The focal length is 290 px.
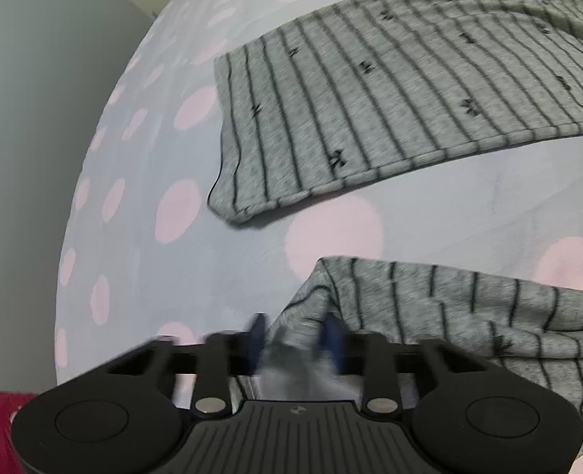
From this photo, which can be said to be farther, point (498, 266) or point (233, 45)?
point (233, 45)

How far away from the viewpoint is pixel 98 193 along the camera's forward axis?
389 millimetres

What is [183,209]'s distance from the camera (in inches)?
10.33

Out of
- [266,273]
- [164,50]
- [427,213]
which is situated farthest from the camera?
[164,50]

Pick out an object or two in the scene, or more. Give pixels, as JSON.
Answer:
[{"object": "pants", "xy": [433, 302]}, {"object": "grey floor", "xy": [29, 165]}]

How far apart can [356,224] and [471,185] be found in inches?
3.08

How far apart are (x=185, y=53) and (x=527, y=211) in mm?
544

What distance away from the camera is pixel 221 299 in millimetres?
210

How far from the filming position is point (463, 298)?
0.13 m

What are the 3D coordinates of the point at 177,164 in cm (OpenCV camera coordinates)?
(-12.2, -7.8, 29.2)

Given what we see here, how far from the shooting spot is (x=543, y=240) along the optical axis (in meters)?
0.12

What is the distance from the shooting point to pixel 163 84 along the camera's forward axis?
40.9 cm

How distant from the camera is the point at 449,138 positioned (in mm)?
167

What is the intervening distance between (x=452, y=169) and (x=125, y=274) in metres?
0.33

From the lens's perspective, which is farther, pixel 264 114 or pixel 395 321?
pixel 264 114

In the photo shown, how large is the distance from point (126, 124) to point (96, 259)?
24.5cm

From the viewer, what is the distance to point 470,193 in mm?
151

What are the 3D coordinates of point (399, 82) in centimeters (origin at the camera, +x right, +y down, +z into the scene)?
(8.5, -12.4, 19.9)
